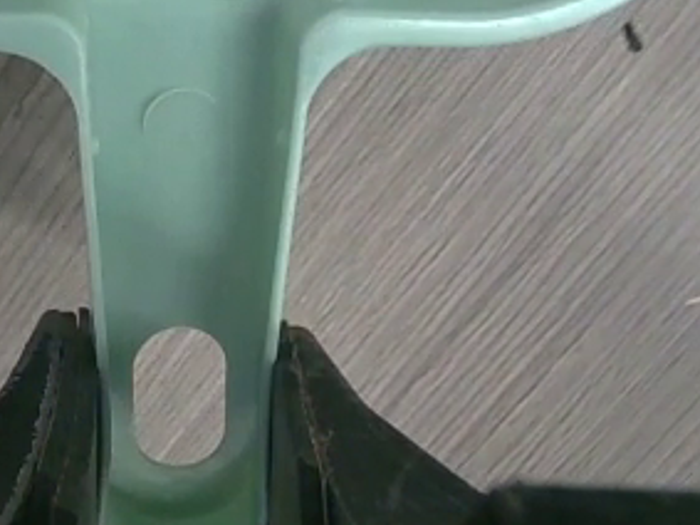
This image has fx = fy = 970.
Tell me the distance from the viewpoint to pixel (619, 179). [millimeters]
I'd say 215mm.
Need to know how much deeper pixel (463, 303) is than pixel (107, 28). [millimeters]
Depth difference is 109mm.
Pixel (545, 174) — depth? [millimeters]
206mm or so.
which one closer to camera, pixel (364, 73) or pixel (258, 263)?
It looks like pixel (258, 263) is nearer.
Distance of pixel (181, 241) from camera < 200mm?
Yes
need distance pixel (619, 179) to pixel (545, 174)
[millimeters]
Estimated: 19mm.
